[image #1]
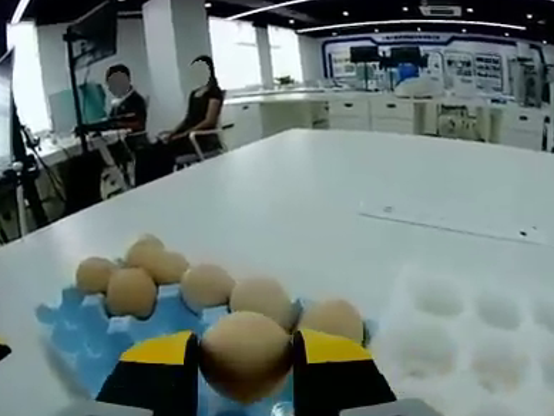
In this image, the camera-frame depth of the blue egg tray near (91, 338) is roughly 18.3 cm.
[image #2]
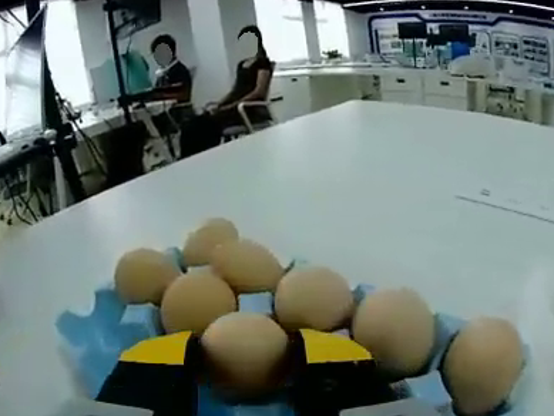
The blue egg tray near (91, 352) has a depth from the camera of 13.1 cm.
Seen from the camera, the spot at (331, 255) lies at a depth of 25.0 cm.
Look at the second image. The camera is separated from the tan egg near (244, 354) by 10.0 cm.
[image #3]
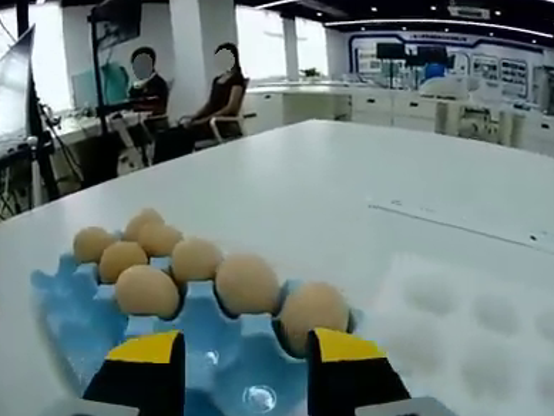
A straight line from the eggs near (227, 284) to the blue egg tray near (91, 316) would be 10.0 cm long.
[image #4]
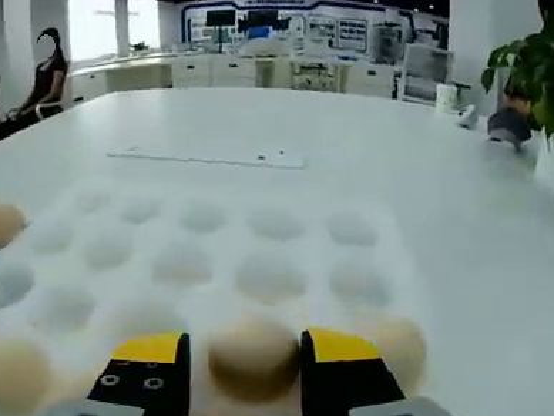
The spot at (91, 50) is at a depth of 437.0 cm.
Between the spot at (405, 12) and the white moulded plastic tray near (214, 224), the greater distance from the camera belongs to the spot at (405, 12).
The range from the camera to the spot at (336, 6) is 538.0 cm.
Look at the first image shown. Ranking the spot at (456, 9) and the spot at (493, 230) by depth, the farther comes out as the spot at (456, 9).
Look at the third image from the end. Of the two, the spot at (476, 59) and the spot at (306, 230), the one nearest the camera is the spot at (306, 230).
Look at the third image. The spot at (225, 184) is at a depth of 49.2 cm.
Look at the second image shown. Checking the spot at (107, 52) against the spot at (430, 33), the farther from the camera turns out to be the spot at (430, 33).
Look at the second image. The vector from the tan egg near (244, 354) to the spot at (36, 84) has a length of 55.6 cm.
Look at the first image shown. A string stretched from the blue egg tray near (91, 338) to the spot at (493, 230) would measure 45.4 cm.
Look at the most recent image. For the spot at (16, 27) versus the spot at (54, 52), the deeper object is the spot at (16, 27).
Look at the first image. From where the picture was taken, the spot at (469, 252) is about 28.8 cm away.
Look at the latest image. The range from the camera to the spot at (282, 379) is 10.0 cm.
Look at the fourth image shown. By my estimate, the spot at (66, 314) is 12.7 cm from the camera.
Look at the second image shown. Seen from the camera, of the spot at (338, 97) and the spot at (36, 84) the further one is the spot at (338, 97).
